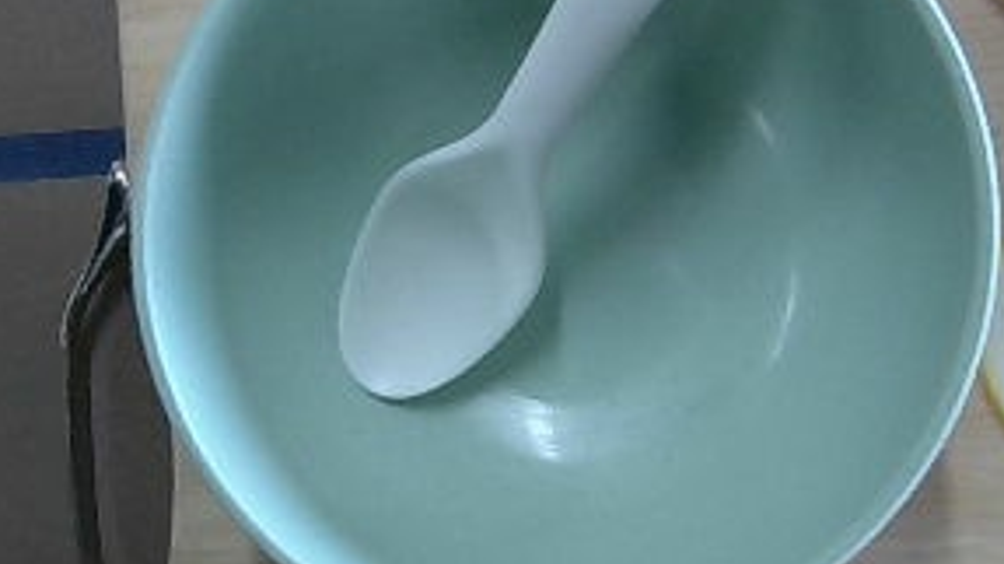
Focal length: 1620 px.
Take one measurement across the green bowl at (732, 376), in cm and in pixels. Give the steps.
Real span ≈ 13.6 cm
Edge pixels: (162, 98), (972, 380)
Span in pixels = √((972 − 162)² + (380 − 98)²) = 858 px
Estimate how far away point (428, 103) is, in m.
0.303
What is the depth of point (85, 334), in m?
0.353
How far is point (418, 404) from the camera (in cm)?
30.6
